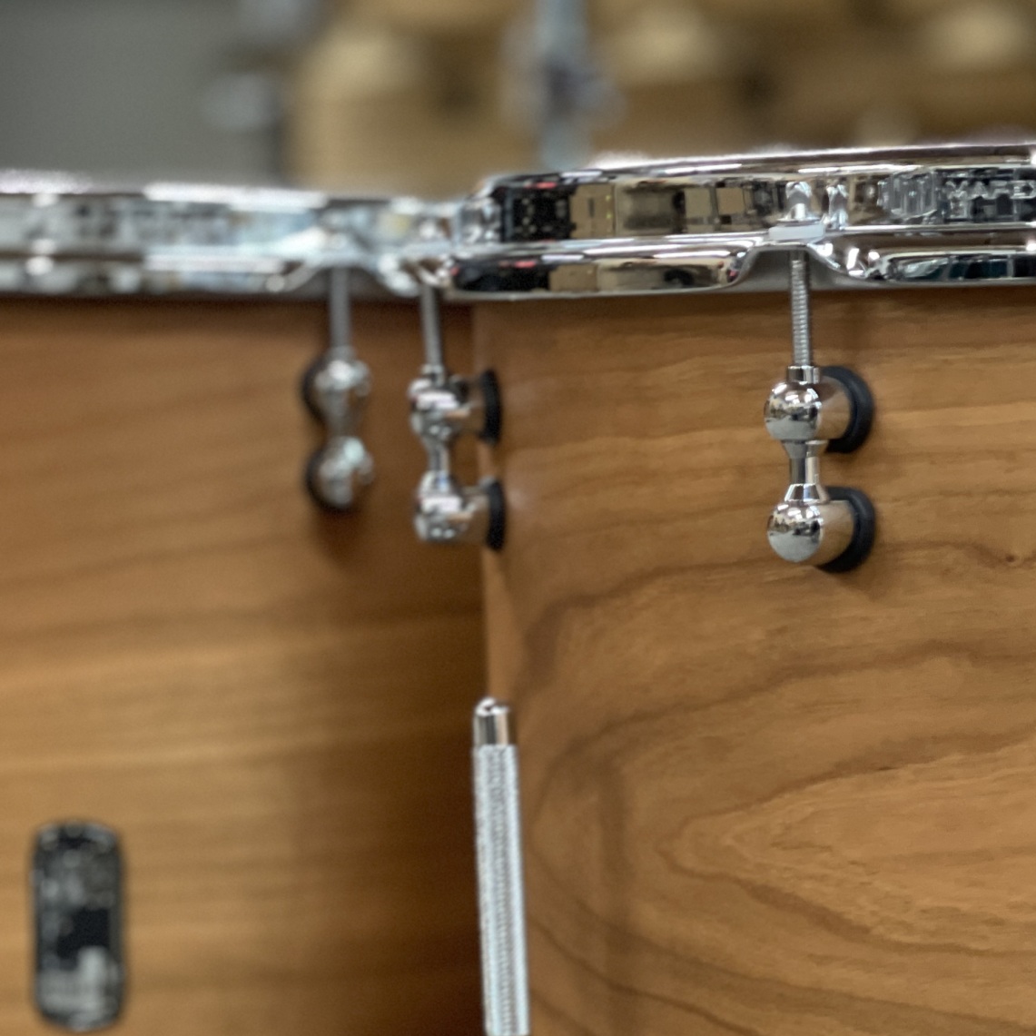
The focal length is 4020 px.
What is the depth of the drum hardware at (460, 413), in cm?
99.1
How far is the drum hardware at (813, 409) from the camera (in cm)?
88.2
